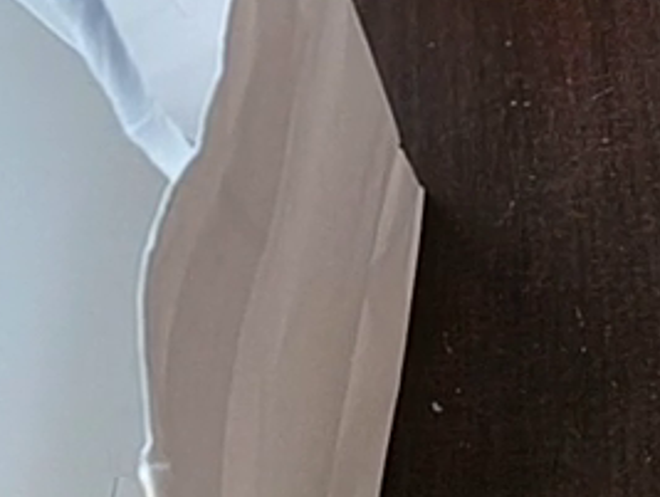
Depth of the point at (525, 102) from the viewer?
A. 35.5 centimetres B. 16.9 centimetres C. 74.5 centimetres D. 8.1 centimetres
A

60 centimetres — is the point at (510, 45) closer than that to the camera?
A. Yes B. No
A

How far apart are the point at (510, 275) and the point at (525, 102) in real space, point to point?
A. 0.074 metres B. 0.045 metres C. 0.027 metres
A

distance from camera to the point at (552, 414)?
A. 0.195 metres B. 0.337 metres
B

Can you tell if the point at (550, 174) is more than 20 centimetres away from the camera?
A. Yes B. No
A

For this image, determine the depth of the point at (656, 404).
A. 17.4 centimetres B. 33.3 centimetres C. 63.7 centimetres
B

